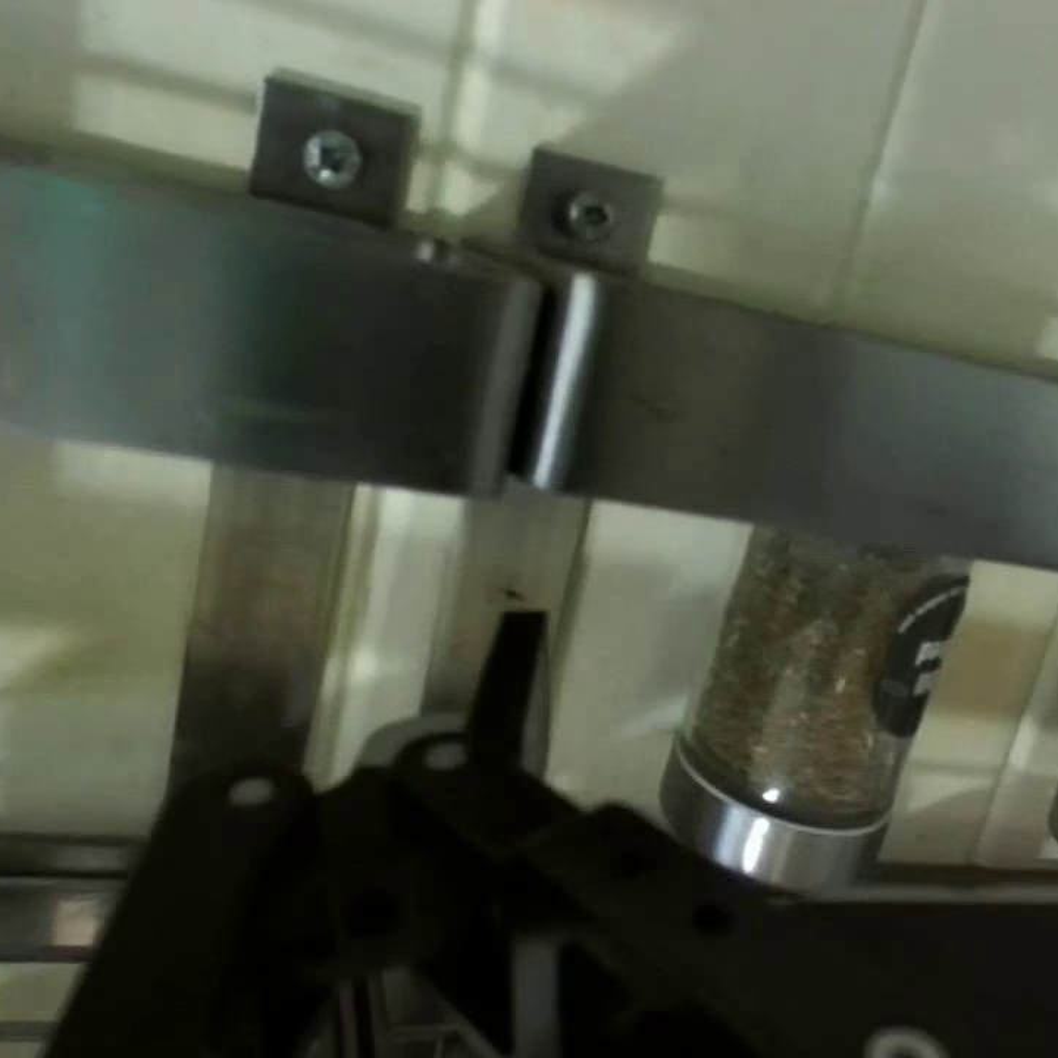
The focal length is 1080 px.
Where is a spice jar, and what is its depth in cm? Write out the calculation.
Pixel: (788, 758)
Endpoints: (710, 667), (912, 739)
Span in the image = √((912 - 710)² + (739 - 667)²) = 214 px
Physical span ≈ 3.8 cm
Depth = focal length × physical span / span in the image = 1080 × 3.8 / 214 = 19.2 cm
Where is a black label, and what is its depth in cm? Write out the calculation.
Pixel: (932, 614)
Endpoints: (884, 730), (944, 577)
Span in the image = √((944 - 884)² + (730 - 577)²) = 164 px
Physical span ≈ 2.9 cm
Depth = focal length × physical span / span in the image = 1080 × 2.9 / 164 = 19.1 cm
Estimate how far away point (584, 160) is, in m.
0.19
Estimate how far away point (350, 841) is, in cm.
11.1
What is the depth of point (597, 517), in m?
0.22
